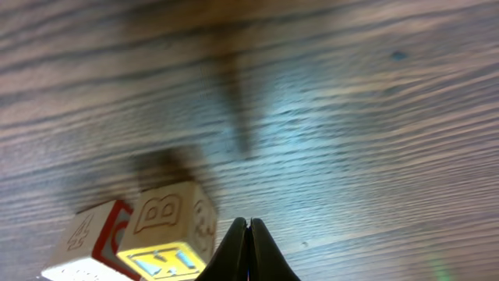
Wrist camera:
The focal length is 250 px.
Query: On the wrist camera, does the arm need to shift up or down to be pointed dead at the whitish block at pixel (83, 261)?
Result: Move down in the image.
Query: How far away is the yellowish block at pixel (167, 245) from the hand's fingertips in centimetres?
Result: roughly 3.0 centimetres
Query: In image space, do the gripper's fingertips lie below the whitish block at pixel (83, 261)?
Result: No.
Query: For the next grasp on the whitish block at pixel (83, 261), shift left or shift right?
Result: The answer is left.
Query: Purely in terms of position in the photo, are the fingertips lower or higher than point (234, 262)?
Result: The fingertips are higher in the photo.
